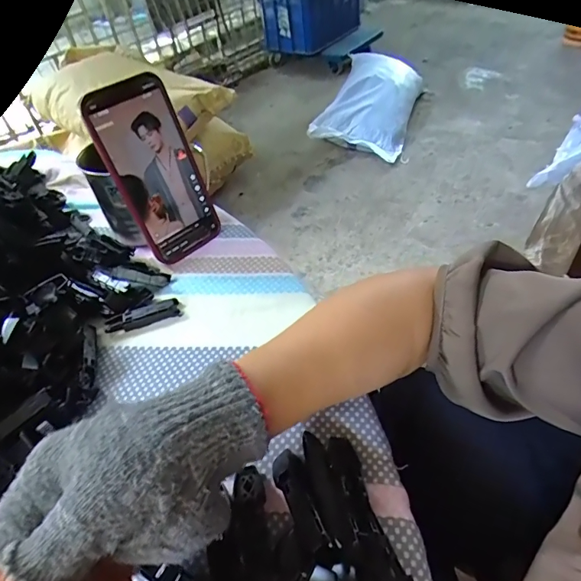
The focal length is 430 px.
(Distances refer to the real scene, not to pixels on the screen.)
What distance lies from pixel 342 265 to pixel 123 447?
1444 mm

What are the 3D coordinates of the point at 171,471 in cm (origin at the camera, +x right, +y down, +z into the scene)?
(-5.2, 7.9, 18.6)

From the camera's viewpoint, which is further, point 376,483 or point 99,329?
point 99,329

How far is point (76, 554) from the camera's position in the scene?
6.53 inches

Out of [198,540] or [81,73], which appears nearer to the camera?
[198,540]

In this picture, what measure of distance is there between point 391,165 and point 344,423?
6.185 feet

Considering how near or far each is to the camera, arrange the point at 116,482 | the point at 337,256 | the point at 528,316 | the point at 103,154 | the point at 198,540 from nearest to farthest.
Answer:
the point at 116,482, the point at 198,540, the point at 528,316, the point at 103,154, the point at 337,256

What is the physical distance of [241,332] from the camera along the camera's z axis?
356 millimetres

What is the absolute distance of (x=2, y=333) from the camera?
1.015 ft

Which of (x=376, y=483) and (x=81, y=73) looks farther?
(x=81, y=73)

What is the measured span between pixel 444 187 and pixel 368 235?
0.441m

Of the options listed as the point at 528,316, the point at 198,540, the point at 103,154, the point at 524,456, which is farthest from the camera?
the point at 103,154

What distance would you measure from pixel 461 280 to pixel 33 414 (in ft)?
0.976

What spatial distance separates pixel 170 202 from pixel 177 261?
5.9 centimetres

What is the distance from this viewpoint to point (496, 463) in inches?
12.87

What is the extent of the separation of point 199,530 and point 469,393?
19.2 cm

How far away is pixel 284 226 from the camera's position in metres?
1.798

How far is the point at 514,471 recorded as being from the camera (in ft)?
1.058

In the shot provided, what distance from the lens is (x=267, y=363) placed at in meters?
0.242

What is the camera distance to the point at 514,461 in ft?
1.051

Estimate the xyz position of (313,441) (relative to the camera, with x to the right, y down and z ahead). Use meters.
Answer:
(0.015, 0.096, 0.272)

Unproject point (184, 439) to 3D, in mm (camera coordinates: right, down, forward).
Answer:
(-48, 67, 193)

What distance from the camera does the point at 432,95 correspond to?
244.8 cm
